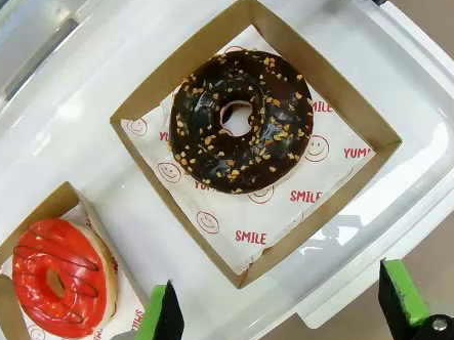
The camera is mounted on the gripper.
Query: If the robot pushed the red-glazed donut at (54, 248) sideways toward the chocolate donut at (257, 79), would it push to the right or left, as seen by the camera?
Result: right
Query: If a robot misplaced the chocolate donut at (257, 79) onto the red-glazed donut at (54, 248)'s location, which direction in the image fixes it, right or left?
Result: right
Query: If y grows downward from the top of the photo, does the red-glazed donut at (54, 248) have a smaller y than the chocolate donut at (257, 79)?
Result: no
